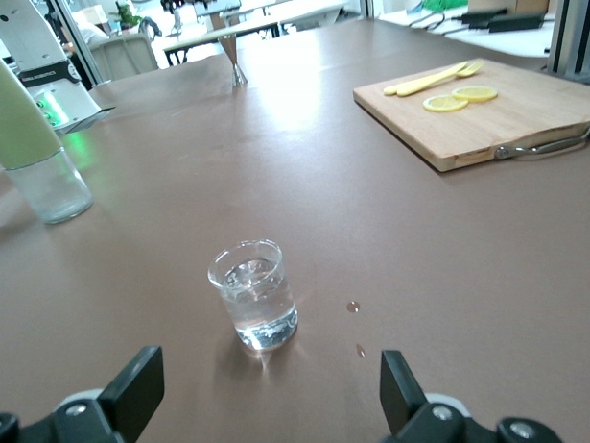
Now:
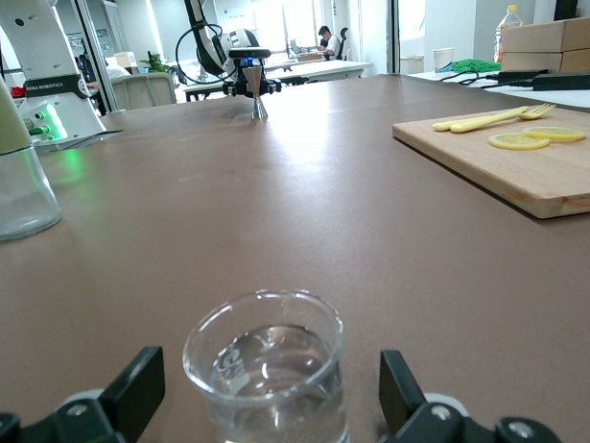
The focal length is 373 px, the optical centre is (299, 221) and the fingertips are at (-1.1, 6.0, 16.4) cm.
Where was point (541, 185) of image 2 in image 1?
[444, 146]
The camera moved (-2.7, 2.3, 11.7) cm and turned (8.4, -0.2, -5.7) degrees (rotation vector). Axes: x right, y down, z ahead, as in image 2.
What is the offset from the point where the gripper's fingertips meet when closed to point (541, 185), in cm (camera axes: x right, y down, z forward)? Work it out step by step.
In image 1: (444, 146)
Lens distortion: small
Corrected for the turn = (444, 146) rotated by (-8.4, 0.2, 5.7) degrees = (447, 216)
Shift in x = 447 - 541 = -94 px
Pixels from centre = 447 - 299 = 148 px
Depth = (focal length * move right - pixels from centre * move ahead) / shift = (373 * (-2.7) - 148 * 11.7) / (-94) = (-1007.1 - 1731.6) / (-94) = -2738.7 / (-94) = 29.1 cm
Right of the camera ~ 19.1 cm
Down from the camera ~ -2.8 cm
From the fingertips = (right, down, depth) - fingertips = (19.1, -2.8, 29.1) - (-1.1, 6.0, 16.4) = (20.2, -8.8, 12.7) cm
Between the fingers? no
